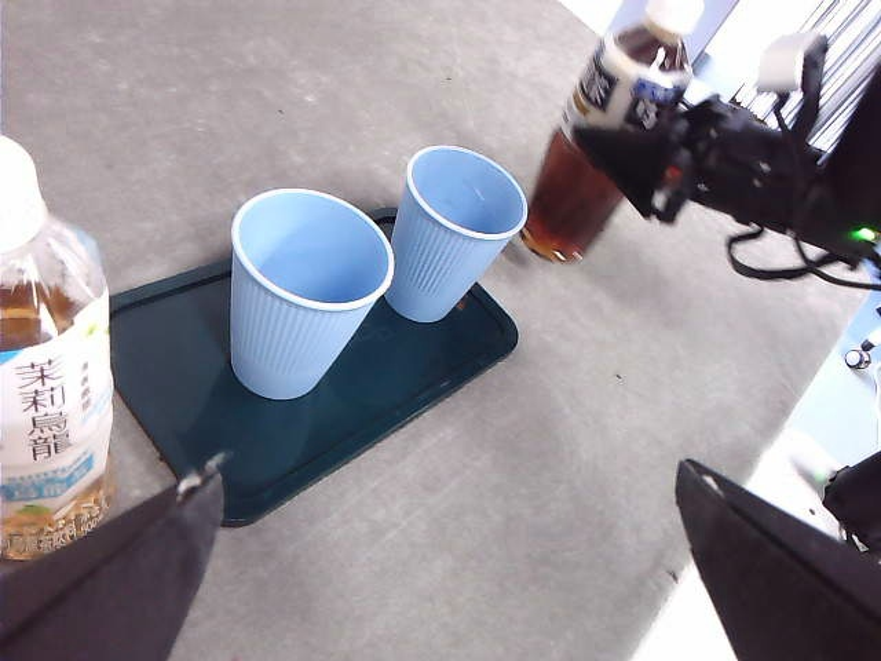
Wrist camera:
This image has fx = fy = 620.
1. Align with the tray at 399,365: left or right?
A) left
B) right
A
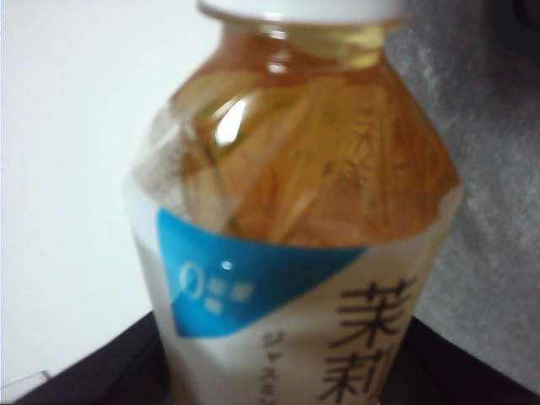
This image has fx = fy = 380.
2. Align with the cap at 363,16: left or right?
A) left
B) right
B
